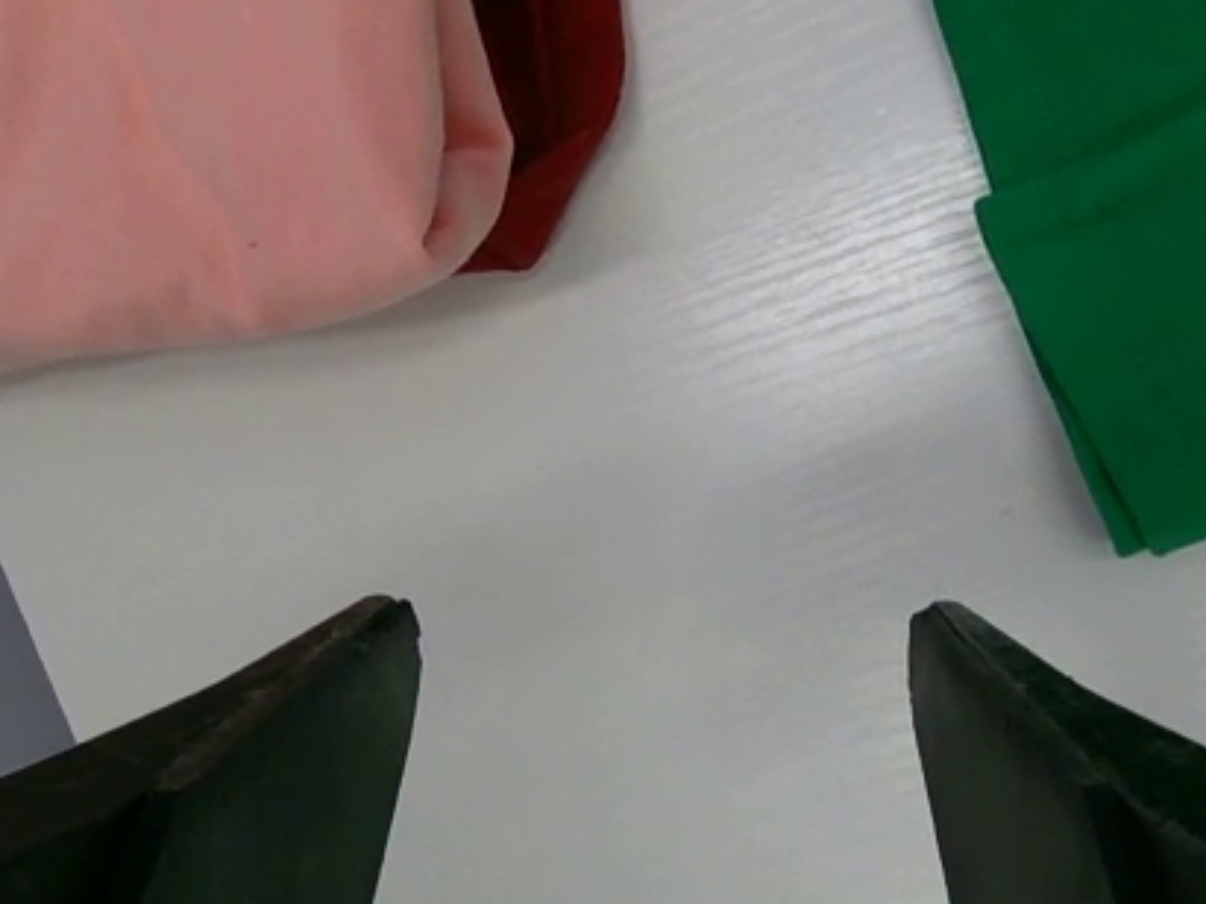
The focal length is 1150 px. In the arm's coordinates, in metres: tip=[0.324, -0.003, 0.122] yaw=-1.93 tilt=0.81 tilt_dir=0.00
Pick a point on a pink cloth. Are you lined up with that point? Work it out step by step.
Pink cloth: pixel (118, 63)
Spot straight below the gripper: (846, 493)
Offset right in the picture ≈ -0.134 m
Offset up in the picture ≈ 0.091 m
Picture right, in the arm's axes = (cos(yaw), sin(yaw)) = (cos(-1.93), sin(-1.93)) = (-0.352, -0.936)
Picture up, in the arm's axes = (-sin(yaw), cos(yaw)) = (0.936, -0.352)
Move = offset right × picture right + offset up × picture up = -0.134 × (-0.352, -0.936) + 0.091 × (0.936, -0.352) = (0.132, 0.093) m
New position = tip + move = (0.324, -0.003) + (0.132, 0.093) = (0.456, 0.090) m
Distance to move = √(0.132² + 0.093²) = 0.161 m
Lined up (within 0.02 m)? 0.161 ≥ 0.02, so no
